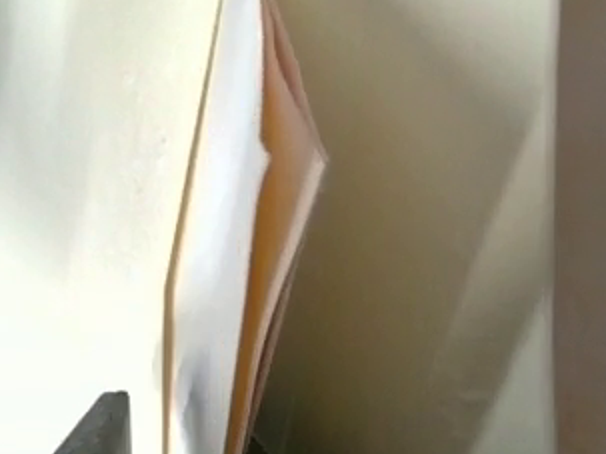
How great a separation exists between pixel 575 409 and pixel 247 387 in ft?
0.129

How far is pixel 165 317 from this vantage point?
0.509 ft

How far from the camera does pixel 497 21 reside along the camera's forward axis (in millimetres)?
102

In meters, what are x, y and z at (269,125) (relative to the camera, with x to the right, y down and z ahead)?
(-0.005, -0.013, 0.112)

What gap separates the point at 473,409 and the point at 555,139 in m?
0.037

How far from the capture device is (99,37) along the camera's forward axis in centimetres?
15.2

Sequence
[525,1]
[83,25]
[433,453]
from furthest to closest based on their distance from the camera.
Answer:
[83,25] > [433,453] > [525,1]

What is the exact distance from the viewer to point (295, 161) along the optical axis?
107 millimetres

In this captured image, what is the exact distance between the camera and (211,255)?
13.2 cm

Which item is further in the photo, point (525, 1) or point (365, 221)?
point (365, 221)

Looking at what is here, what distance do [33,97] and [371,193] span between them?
8.8cm

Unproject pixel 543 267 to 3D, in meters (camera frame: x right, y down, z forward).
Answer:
(0.027, 0.005, 0.104)

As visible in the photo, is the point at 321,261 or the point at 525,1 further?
the point at 321,261

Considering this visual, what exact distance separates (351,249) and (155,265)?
46 mm

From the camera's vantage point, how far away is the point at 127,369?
17.0 centimetres

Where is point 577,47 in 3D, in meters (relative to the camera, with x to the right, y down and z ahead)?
(0.028, -0.019, 0.096)

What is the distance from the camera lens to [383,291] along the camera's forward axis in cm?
12.1

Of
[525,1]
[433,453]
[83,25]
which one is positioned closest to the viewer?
[525,1]

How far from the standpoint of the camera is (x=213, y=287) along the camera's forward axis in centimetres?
13.0

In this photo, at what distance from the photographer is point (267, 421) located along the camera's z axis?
144 millimetres

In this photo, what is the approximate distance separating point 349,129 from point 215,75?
24 millimetres

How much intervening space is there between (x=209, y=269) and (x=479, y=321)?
42mm
